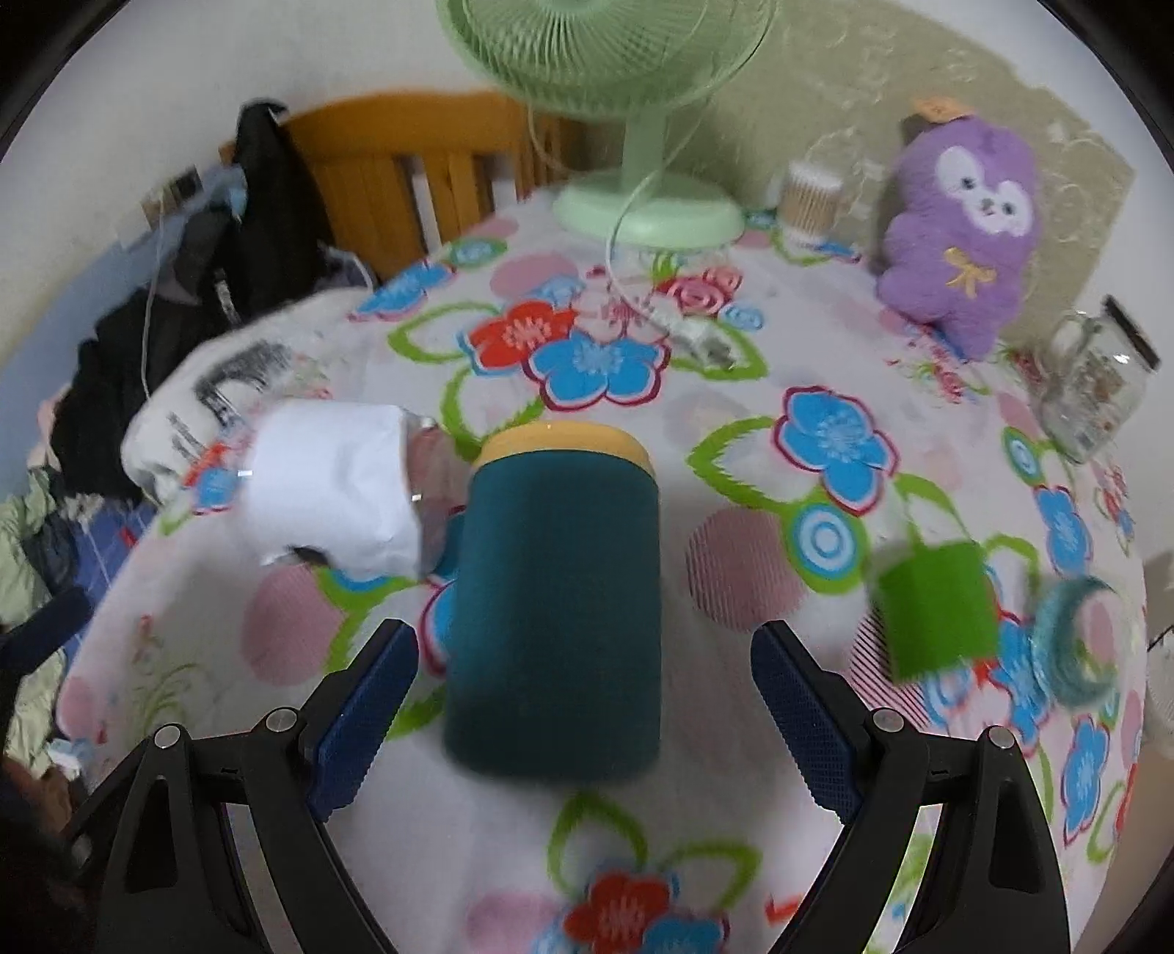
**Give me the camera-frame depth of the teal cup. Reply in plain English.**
Somewhere near 11.7cm.

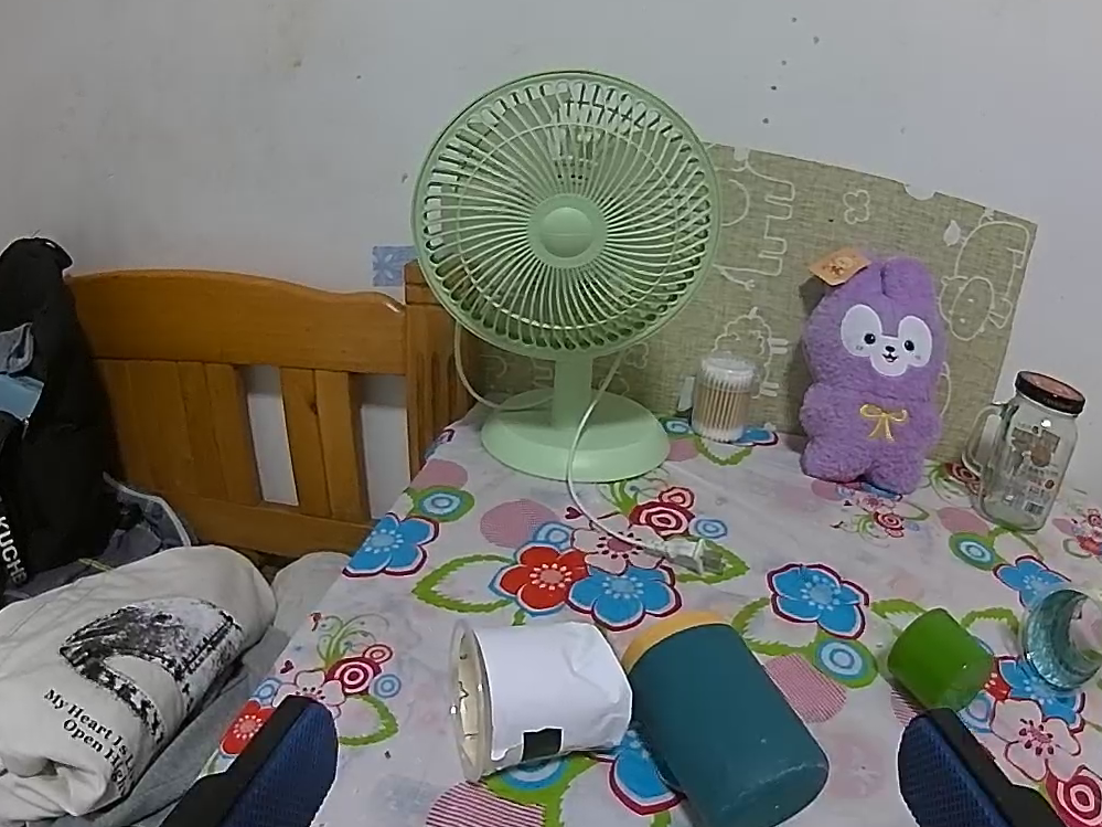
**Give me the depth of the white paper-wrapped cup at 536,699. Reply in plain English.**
Somewhere near 28.7cm.

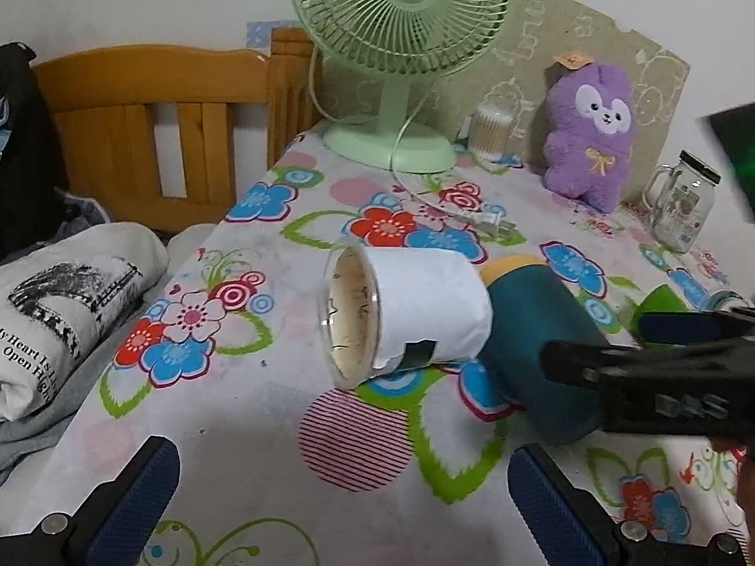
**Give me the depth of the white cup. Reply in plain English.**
Somewhere near 17.8cm.

